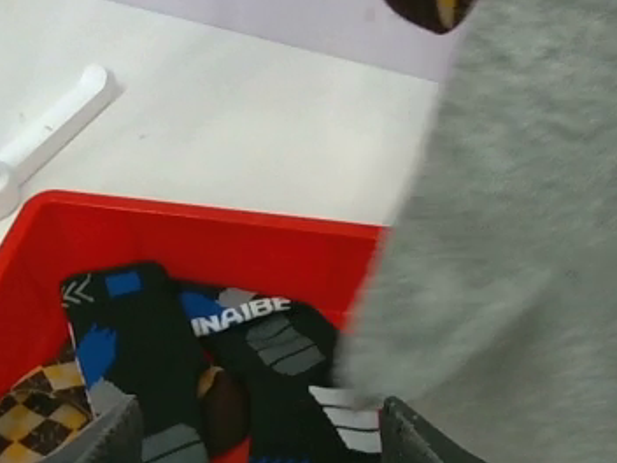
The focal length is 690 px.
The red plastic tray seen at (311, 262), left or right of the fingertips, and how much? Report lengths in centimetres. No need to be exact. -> Right 3 cm.
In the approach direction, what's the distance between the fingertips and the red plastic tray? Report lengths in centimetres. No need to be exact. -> 26 cm.
